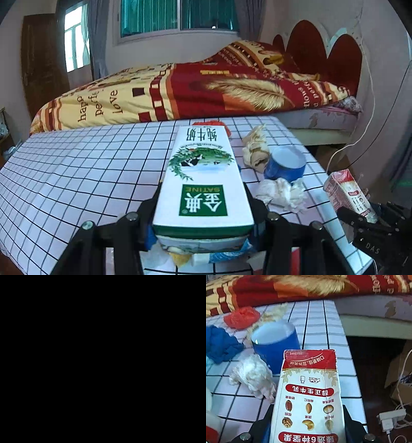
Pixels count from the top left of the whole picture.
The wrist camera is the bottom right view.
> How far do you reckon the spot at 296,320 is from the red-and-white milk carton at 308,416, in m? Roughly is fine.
I get 0.29 m.
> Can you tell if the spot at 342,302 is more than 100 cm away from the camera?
no
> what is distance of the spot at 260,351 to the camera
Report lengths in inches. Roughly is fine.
8 in from the camera.
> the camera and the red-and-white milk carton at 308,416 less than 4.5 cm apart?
no
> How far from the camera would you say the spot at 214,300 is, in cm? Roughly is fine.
Depth: 47 cm.
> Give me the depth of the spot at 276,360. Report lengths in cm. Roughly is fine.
I'd say 20 cm.
